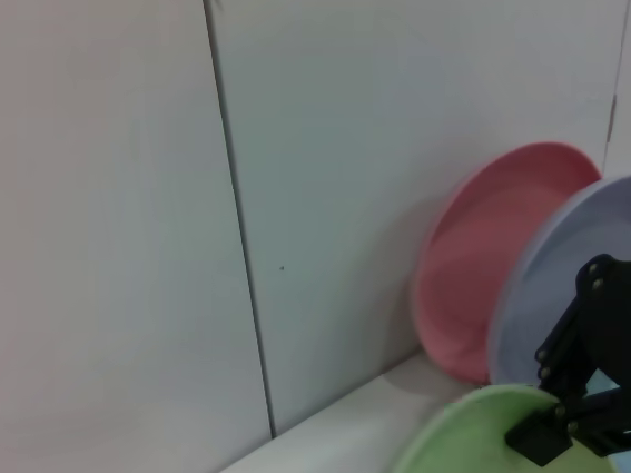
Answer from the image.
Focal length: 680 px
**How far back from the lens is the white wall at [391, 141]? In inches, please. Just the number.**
19.7

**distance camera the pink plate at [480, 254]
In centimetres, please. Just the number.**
54.6

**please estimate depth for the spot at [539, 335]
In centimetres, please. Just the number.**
47.2

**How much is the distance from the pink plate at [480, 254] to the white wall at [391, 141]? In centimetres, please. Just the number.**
12.2

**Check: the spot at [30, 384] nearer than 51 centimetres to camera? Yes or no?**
Yes.

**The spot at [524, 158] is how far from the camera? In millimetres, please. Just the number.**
513

